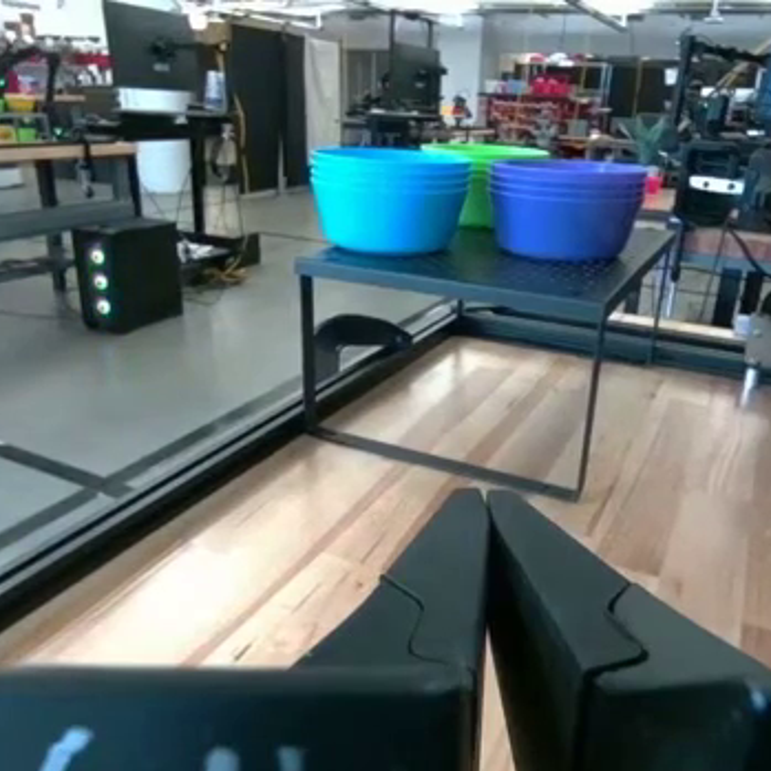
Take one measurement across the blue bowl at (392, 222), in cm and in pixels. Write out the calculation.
Actual span: about 10.5 cm
Opposite edges: (318, 216), (459, 220)
Span in pixels = sqrt((459 - 318)^2 + (220 - 216)^2) = 141 px
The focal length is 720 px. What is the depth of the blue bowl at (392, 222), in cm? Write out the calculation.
Distance = focal length * actual span / span in pixels = 720 * 10.5 / 141 = 53.6 cm
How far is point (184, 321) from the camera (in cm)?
363.1
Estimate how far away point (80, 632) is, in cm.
34.0
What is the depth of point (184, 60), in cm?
406.3
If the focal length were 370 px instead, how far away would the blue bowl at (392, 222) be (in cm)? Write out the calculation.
Distance = focal length * actual span / span in pixels = 370 * 10.5 / 141 = 27.6 cm
